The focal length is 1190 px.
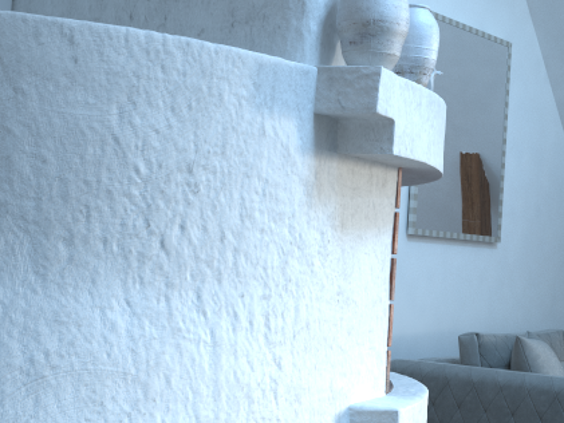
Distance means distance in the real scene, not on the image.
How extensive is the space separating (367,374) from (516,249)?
377cm

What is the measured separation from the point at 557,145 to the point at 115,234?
16.9ft

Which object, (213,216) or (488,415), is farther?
(488,415)

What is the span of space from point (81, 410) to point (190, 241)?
0.51 meters

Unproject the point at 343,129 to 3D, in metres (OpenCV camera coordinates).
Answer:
(0.17, -0.23, 3.33)

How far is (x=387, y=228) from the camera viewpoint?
12.0 ft

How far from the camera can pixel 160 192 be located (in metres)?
2.92

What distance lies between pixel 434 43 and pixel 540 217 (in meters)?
4.09

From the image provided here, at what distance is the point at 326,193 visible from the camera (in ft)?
10.8

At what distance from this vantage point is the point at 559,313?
761cm

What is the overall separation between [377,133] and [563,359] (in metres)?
3.29

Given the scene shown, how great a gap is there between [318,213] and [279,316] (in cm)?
32

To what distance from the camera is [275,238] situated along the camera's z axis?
3.14 meters

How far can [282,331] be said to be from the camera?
3.13m

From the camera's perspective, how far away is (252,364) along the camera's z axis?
119 inches

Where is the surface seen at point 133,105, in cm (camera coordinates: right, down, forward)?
(-35, -25, 288)

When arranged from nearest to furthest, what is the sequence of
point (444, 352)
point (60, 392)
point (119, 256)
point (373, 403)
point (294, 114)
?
point (60, 392)
point (119, 256)
point (294, 114)
point (373, 403)
point (444, 352)

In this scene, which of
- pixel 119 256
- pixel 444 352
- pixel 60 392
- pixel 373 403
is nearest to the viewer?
pixel 60 392

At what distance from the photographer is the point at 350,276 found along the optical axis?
3.43 metres

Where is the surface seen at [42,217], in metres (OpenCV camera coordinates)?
(-0.54, 0.01, 2.79)

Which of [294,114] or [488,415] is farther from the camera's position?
[488,415]

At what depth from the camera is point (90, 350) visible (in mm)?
2752

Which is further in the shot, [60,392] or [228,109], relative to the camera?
[228,109]
